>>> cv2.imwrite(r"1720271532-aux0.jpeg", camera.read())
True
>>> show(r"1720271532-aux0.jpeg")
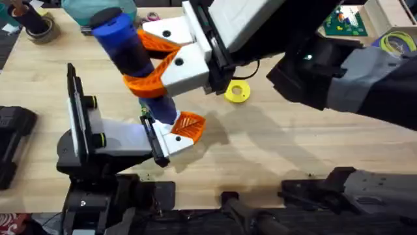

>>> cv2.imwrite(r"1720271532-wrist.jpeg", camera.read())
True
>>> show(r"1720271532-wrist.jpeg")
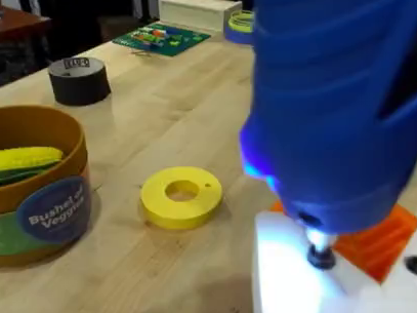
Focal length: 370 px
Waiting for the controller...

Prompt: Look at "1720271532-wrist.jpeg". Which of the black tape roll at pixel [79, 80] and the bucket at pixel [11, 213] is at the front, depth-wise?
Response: The bucket.

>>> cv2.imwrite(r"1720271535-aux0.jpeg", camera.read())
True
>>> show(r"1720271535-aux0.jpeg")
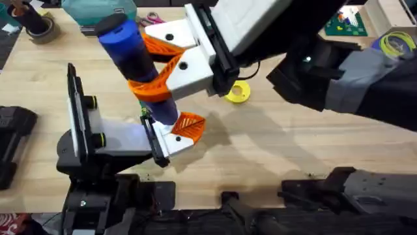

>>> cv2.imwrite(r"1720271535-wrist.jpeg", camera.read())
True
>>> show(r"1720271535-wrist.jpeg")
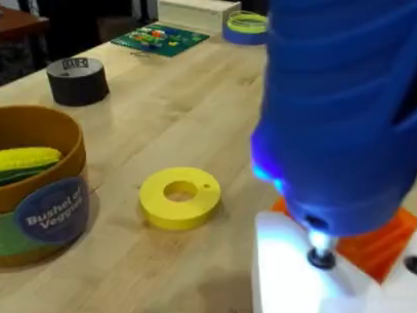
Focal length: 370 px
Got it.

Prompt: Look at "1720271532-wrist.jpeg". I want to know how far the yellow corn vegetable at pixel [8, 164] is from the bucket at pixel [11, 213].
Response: 7.3 centimetres.

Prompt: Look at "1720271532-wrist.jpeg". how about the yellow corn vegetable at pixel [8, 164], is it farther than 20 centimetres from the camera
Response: Yes.

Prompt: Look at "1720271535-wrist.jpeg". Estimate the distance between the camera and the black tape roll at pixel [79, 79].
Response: 58.4 centimetres.

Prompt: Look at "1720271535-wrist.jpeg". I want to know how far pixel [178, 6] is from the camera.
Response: 94.6 centimetres.

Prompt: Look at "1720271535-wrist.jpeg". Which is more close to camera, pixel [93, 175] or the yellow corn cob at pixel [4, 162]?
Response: The yellow corn cob at pixel [4, 162].

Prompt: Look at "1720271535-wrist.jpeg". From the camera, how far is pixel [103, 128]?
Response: 55.3 centimetres.

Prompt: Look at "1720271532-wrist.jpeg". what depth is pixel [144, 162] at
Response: 48.4 centimetres.

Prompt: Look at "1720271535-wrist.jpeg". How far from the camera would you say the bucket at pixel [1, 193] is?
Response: 29.1 centimetres.

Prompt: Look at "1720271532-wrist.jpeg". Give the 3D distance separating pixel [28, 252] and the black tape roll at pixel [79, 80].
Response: 31.9 centimetres.

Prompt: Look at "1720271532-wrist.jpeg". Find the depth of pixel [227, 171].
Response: 46.9 centimetres.

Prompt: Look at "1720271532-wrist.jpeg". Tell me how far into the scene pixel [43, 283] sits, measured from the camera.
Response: 33.8 centimetres.

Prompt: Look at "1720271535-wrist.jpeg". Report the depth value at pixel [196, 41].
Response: 86.1 centimetres.

